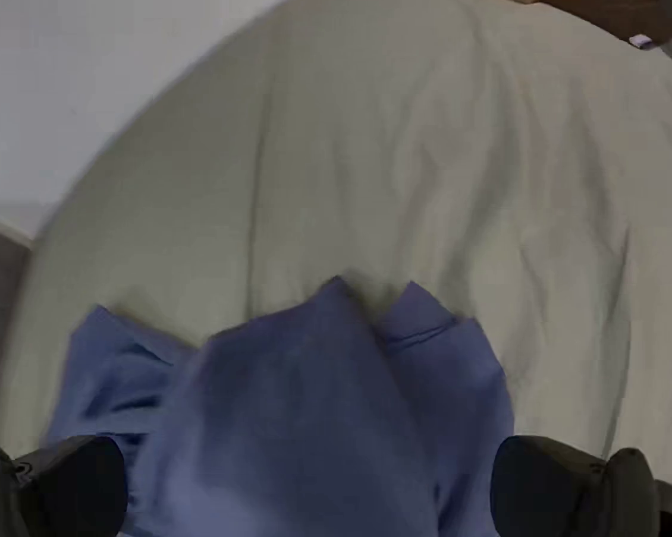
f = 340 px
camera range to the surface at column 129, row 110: 768 millimeters
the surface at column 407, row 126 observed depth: 266 millimeters
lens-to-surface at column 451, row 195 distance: 223 millimeters
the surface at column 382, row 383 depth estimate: 177 millimeters
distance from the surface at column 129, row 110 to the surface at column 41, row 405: 792 millimeters
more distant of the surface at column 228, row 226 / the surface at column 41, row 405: The surface at column 41, row 405
